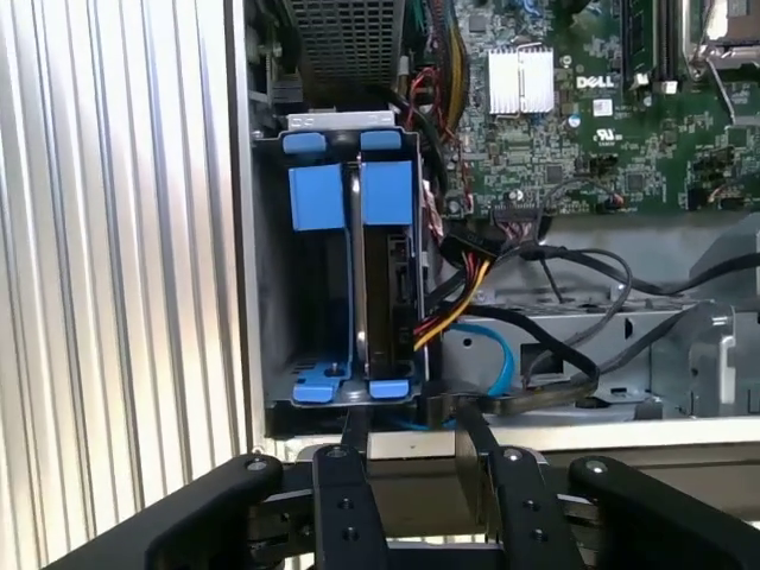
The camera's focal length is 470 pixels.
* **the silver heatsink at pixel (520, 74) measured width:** 4.5 cm
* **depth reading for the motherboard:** 33.4 cm
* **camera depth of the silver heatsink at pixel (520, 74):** 32.3 cm
